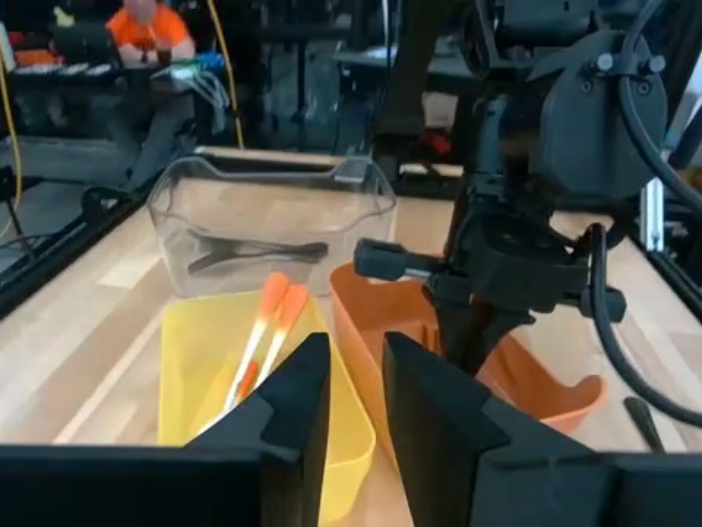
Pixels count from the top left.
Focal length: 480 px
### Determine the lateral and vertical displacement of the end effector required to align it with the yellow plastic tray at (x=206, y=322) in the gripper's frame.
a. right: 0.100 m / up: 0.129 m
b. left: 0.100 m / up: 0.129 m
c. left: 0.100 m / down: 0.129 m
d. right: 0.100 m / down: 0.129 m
c

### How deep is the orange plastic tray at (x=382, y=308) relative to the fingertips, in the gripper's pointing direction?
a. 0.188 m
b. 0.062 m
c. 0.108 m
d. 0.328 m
d

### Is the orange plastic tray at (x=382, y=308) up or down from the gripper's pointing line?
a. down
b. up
a

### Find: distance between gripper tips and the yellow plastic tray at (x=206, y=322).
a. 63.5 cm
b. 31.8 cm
b

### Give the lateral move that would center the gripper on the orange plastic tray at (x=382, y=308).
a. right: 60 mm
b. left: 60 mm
a

